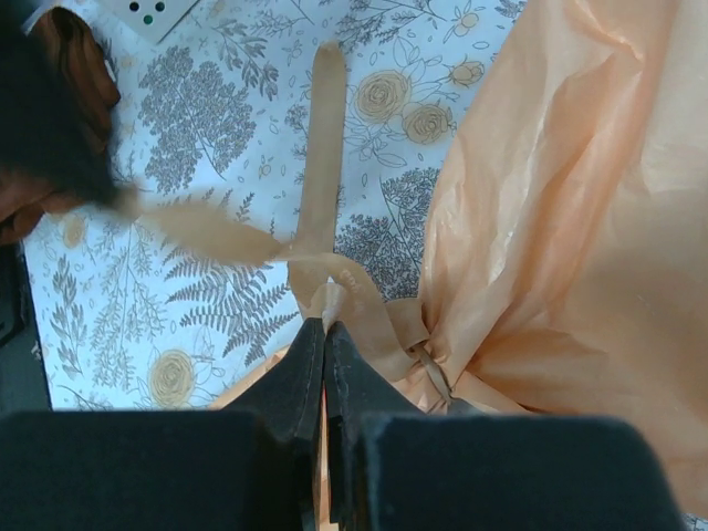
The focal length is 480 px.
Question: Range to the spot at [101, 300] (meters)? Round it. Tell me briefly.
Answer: Roughly 0.36 m.

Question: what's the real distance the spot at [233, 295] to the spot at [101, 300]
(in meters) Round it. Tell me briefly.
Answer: Straight line: 0.13 m.

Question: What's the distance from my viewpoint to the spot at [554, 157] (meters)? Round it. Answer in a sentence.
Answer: It's roughly 0.18 m from the lens.

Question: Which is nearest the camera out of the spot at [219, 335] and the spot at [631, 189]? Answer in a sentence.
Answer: That's the spot at [631, 189].

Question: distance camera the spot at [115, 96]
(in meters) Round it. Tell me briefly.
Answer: Close to 0.42 m.

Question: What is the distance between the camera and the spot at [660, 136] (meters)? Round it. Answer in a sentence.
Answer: I'd estimate 0.14 m.

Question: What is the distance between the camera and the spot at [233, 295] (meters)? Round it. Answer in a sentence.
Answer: That's 0.32 m.

